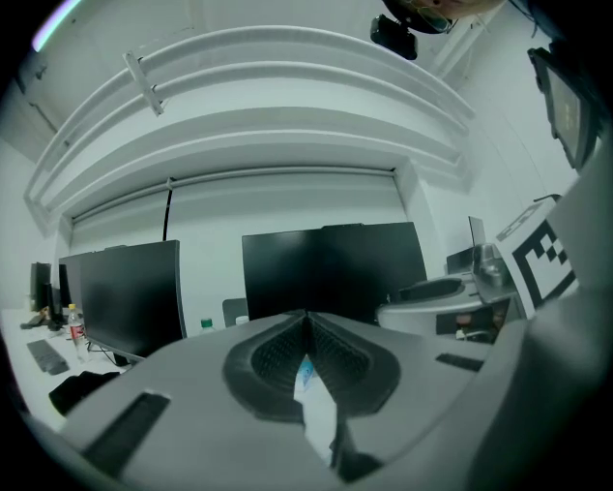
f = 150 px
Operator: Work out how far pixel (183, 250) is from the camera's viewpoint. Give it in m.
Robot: Depth: 0.713 meters.
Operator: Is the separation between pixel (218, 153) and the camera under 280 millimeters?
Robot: nope
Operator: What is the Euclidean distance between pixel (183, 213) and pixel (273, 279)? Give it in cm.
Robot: I get 86.6 centimeters.
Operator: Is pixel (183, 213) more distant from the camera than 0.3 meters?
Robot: yep
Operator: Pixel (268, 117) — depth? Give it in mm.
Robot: About 701 millimeters from the camera.
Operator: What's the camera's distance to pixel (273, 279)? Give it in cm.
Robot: Roughly 32.5 centimeters.
